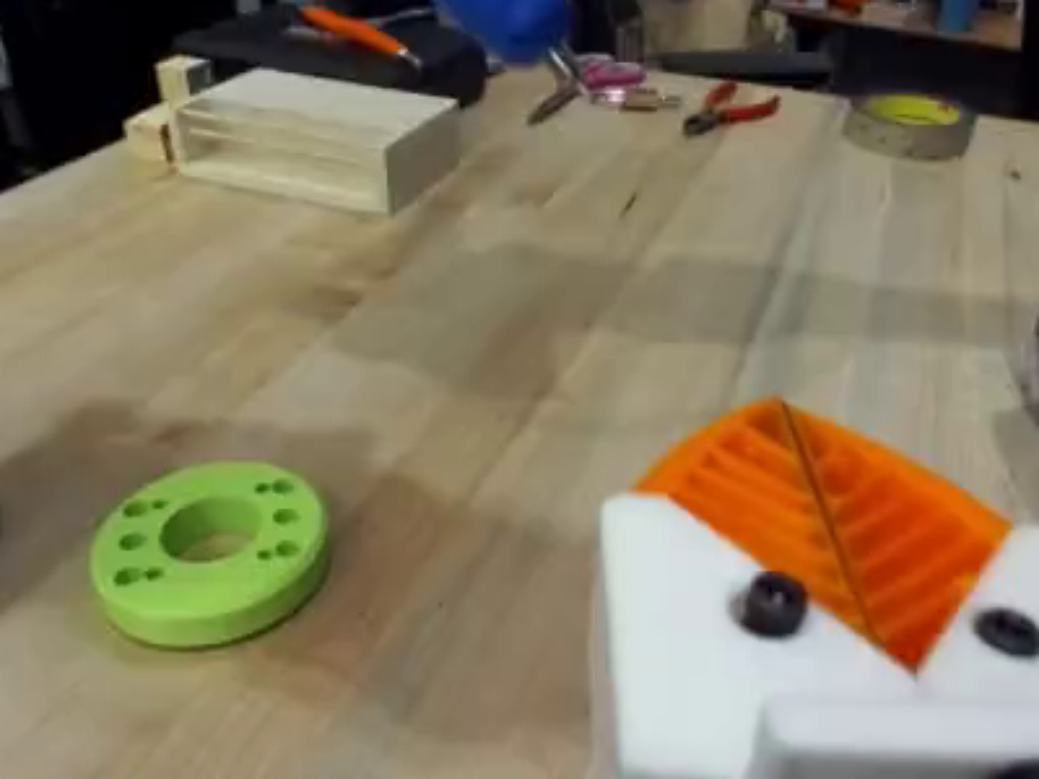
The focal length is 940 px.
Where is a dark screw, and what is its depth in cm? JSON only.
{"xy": [775, 598], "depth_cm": 11.0}
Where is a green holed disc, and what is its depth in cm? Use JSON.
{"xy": [209, 549], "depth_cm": 38.5}
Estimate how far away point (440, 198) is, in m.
0.696
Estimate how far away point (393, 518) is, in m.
0.409
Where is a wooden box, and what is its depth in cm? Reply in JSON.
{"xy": [336, 144], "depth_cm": 67.0}
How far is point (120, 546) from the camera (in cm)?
36.2
